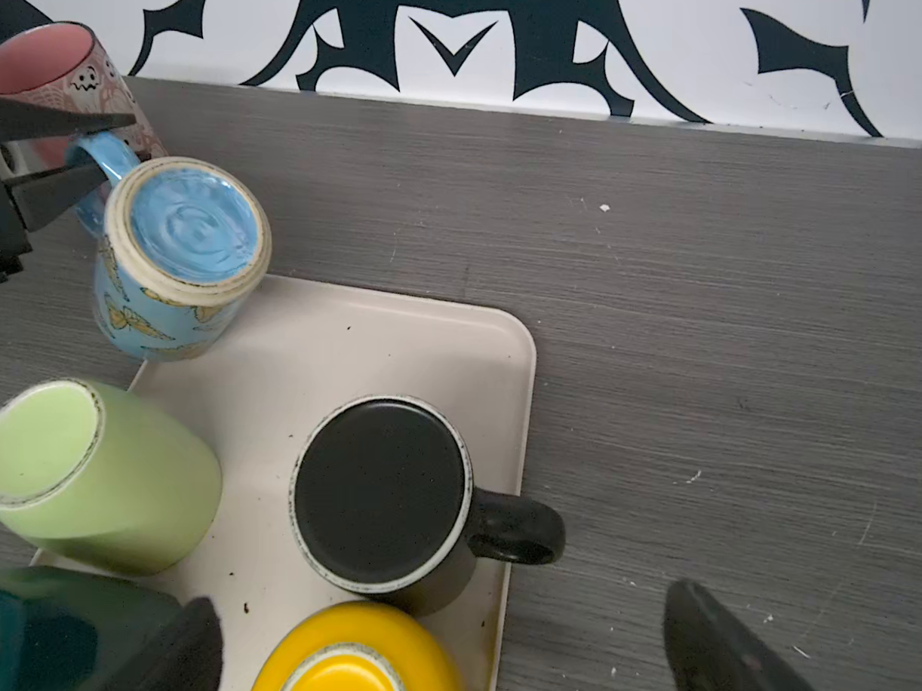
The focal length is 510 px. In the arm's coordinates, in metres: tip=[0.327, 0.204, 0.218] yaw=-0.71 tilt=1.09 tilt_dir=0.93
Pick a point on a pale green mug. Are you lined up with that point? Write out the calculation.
Pale green mug: at (93, 474)
Going straight down, the gripper lands at: (487, 664)
Offset right in the image ≈ -0.170 m
Offset up in the image ≈ 0.065 m
Image right, in the arm's axes = (cos(yaw), sin(yaw)) = (cos(-0.71), sin(-0.71)) = (0.758, -0.652)
Image up, in the arm's axes = (-sin(yaw), cos(yaw)) = (0.652, 0.758)
Move = offset right · image right + offset up · image up = -0.170 · (0.758, -0.652) + 0.065 · (0.652, 0.758) = (-0.086, 0.160) m
Target = tip + move = (0.327, 0.204) + (-0.086, 0.160) = (0.241, 0.364) m
Length of the move = √((-0.086)² + 0.160²) = 0.182 m
Lined up (within 0.02 m)? 0.182 ≥ 0.02, so no
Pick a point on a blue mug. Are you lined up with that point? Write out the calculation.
Blue mug: at (184, 242)
Going straight down, the gripper lands at: (487, 664)
Offset right in the image ≈ -0.150 m
Offset up in the image ≈ 0.177 m
Image right, in the arm's axes = (cos(yaw), sin(yaw)) = (cos(-0.71), sin(-0.71)) = (0.758, -0.652)
Image up, in the arm's axes = (-sin(yaw), cos(yaw)) = (0.652, 0.758)
Move = offset right · image right + offset up · image up = -0.150 · (0.758, -0.652) + 0.177 · (0.652, 0.758) = (0.002, 0.232) m
Target = tip + move = (0.327, 0.204) + (0.002, 0.232) = (0.329, 0.436) m
Length of the move = √(0.002² + 0.232²) = 0.232 m
Lined up (within 0.02 m)? 0.232 ≥ 0.02, so no
